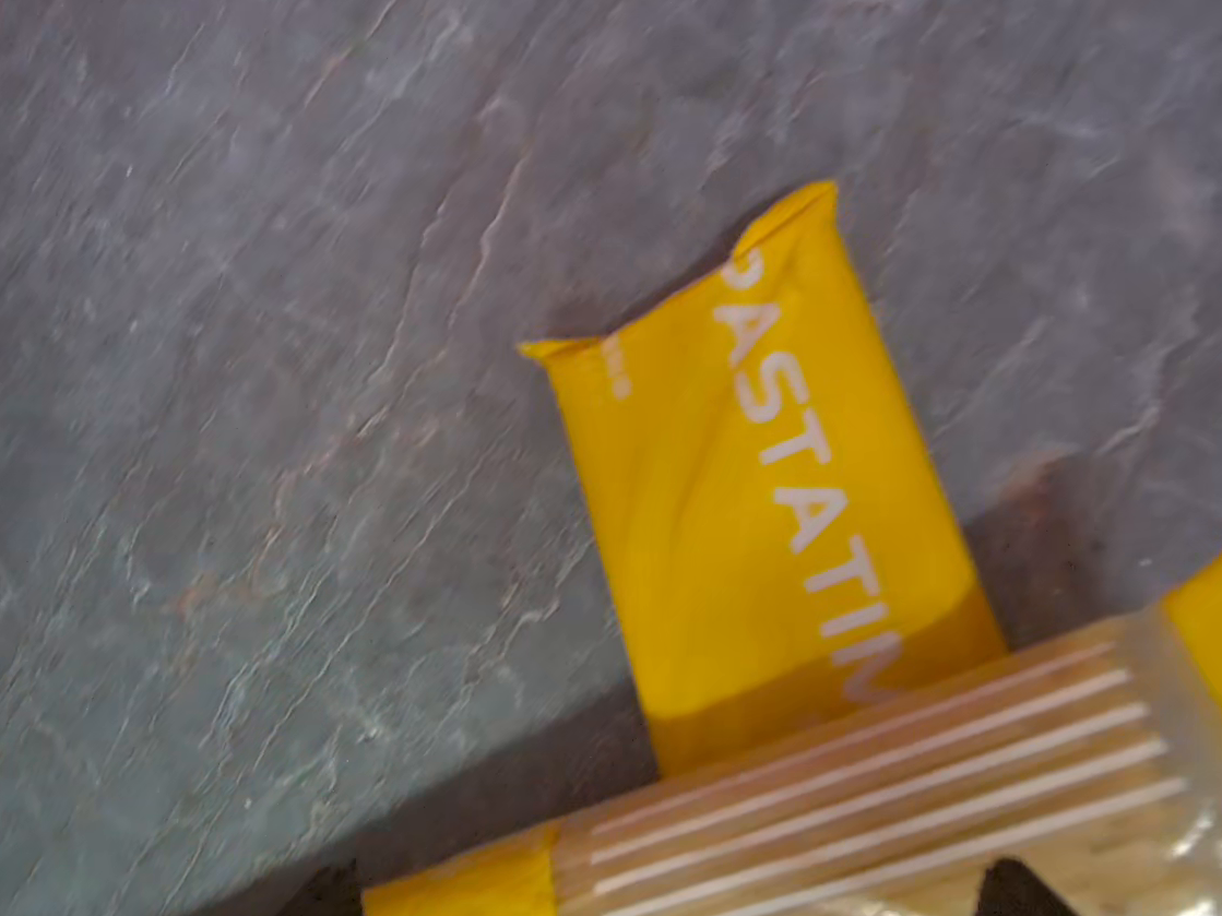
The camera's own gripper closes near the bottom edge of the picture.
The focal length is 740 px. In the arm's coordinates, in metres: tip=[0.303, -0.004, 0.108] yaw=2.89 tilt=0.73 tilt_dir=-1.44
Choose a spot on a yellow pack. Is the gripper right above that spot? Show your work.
Yellow pack: at (797, 597)
Going straight down, the gripper lands at: (735, 820)
Error right in the picture ≈ 0.011 m
Error up in the picture ≈ 0.041 m
Picture right, in the arm's axes = (cos(yaw), sin(yaw)) = (cos(2.89), sin(2.89)) = (-0.969, 0.249)
Picture up, in the arm's axes = (-sin(yaw), cos(yaw)) = (-0.249, -0.969)
Move = error right × picture right + error up × picture up = 0.011 × (-0.969, 0.249) + 0.041 × (-0.249, -0.969) = (-0.021, -0.037) m
Target = tip + move = (0.303, -0.004) + (-0.021, -0.037) = (0.282, -0.041) m
Distance to move = √((-0.021)² + (-0.037)²) = 0.043 m
Lined up (within 0.02 m)? 0.043 ≥ 0.02, so no
